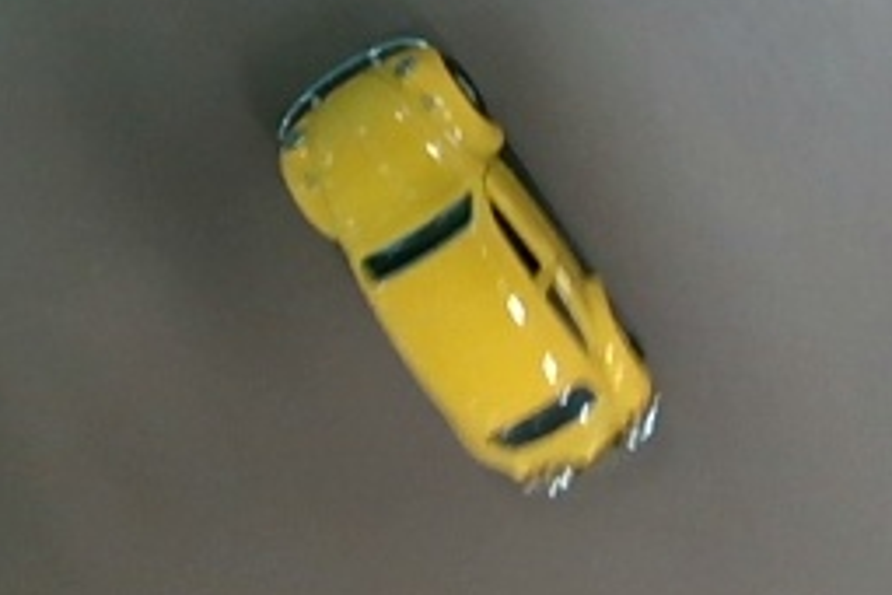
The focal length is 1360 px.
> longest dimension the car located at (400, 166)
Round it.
11 centimetres
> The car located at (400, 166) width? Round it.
5 centimetres
